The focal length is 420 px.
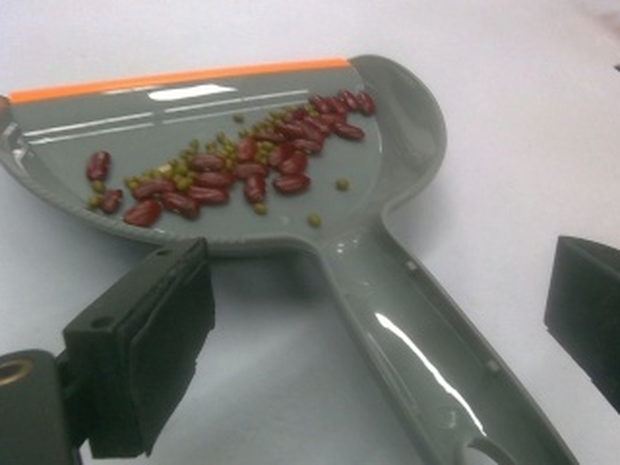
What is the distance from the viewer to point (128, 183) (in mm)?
175

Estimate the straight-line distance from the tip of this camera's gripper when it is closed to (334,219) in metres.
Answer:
0.065

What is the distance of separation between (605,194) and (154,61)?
25.7 cm

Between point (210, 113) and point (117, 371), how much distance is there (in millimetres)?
168

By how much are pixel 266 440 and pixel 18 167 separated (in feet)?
0.452

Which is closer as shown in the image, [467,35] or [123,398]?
[123,398]

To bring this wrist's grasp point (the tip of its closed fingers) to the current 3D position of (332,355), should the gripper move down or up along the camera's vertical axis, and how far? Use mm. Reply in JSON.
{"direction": "down", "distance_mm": 33}

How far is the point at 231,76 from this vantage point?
0.228 meters

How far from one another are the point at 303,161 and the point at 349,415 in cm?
11.2

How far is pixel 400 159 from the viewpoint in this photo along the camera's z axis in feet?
0.679

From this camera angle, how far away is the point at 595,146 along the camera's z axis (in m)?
0.236

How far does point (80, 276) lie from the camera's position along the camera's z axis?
147 millimetres

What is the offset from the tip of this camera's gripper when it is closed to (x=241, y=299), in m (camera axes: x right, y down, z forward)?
(-0.041, 0.016, 0.035)

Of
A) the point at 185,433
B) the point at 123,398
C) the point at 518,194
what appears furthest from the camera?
the point at 518,194

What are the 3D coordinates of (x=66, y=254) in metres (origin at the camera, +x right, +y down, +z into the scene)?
(-0.084, 0.008, 0.152)

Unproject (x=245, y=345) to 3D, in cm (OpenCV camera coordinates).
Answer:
(-2.1, 3.7, 13.7)

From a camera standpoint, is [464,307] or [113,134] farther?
[113,134]

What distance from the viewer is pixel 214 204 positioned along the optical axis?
174 mm

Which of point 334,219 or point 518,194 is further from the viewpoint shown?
point 518,194

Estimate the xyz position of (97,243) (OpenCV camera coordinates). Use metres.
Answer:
(-0.076, 0.004, 0.156)

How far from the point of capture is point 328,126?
0.213 m

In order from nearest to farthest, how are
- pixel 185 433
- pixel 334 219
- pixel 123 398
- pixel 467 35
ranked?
pixel 123 398 → pixel 185 433 → pixel 334 219 → pixel 467 35

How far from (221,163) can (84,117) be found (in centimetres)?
6.7

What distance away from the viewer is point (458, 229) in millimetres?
181

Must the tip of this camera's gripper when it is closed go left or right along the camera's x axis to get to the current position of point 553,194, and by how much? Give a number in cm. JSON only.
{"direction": "right", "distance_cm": 10.5}

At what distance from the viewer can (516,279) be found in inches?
6.54

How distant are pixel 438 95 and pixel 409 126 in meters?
0.052
